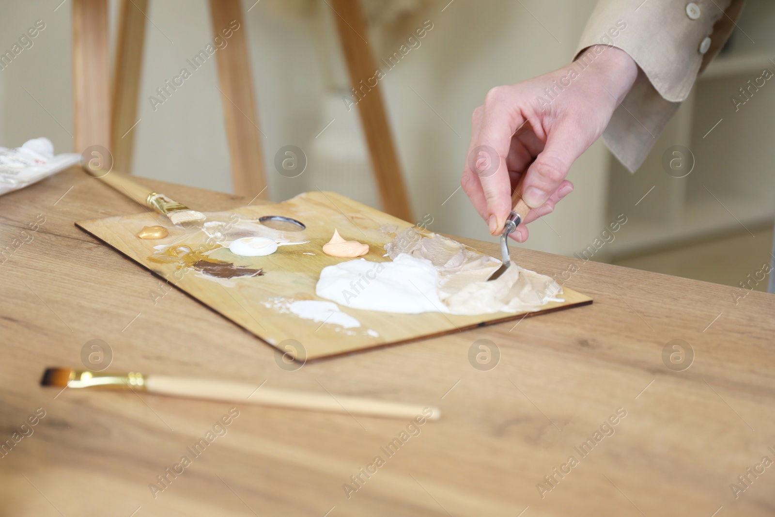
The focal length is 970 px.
<question>Let me know the length of the wooden palette. Answer in a sentence.</question>
<answer>My estimate is 0.360 metres.</answer>
<question>Tell me the distance between the camera and the wooden palette. Answer in a sentence.</question>
<answer>The depth is 0.689 metres.</answer>
